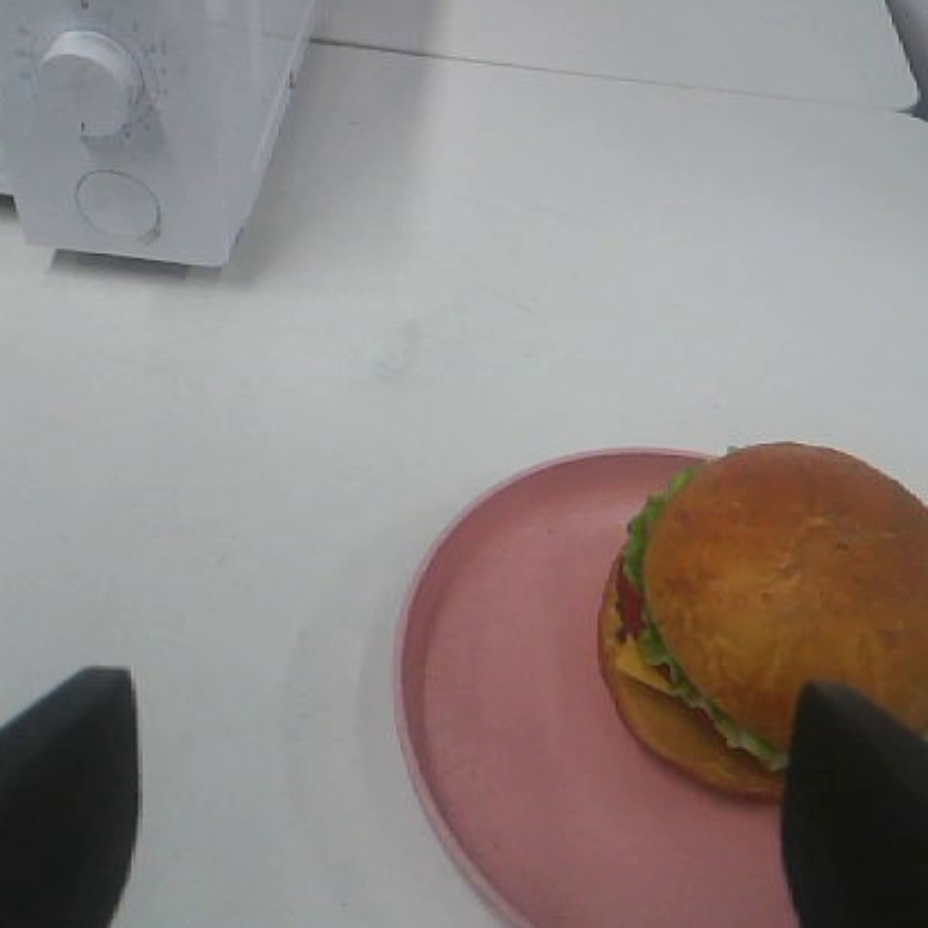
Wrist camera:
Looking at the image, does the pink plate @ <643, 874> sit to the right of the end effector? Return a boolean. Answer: true
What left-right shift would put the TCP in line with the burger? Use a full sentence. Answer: To be in line with the burger, the fingertips should slide 0.092 m right.
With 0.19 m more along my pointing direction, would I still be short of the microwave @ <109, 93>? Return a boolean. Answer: true
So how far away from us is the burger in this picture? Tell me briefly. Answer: The camera is separated from the burger by 0.325 m.
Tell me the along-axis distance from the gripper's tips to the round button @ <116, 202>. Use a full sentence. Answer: In the gripper's forward direction, the gap from the tips to the round button @ <116, 202> measures 0.403 m.
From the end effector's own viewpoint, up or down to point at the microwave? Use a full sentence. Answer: In my own camera frame, to point at the microwave I have to go up.
